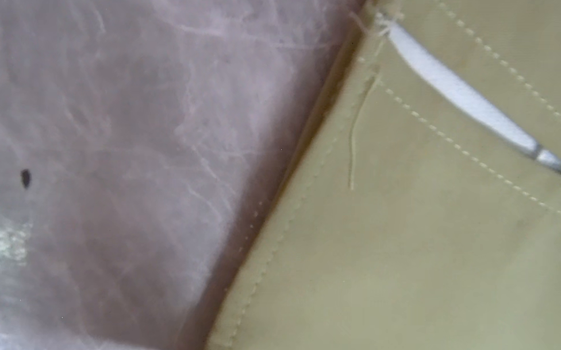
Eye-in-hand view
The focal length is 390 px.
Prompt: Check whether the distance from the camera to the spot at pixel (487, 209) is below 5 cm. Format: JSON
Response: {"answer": false}

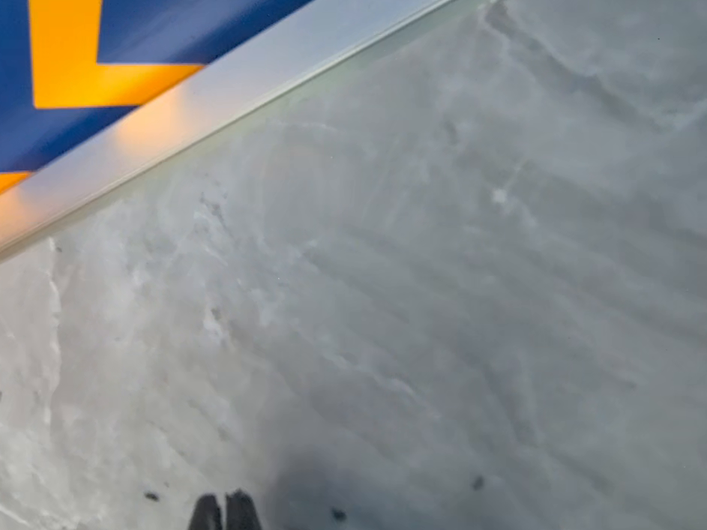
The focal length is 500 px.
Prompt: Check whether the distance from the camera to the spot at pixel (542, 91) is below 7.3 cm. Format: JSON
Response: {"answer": false}

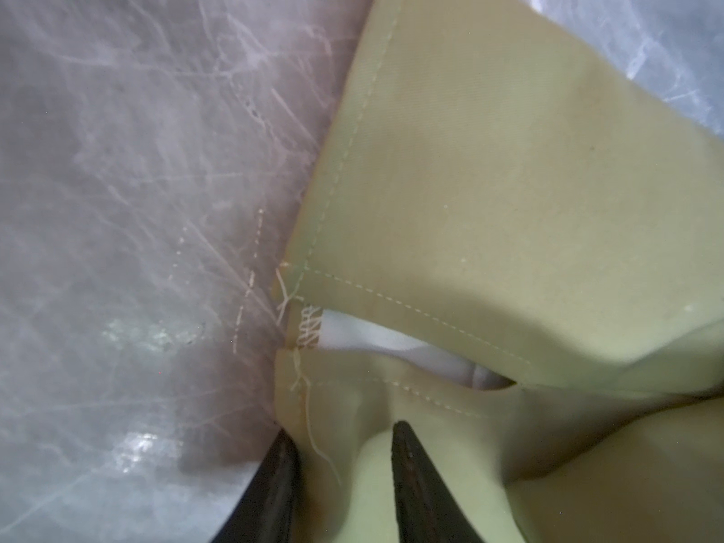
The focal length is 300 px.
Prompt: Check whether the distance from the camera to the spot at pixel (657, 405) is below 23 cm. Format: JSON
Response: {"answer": true}

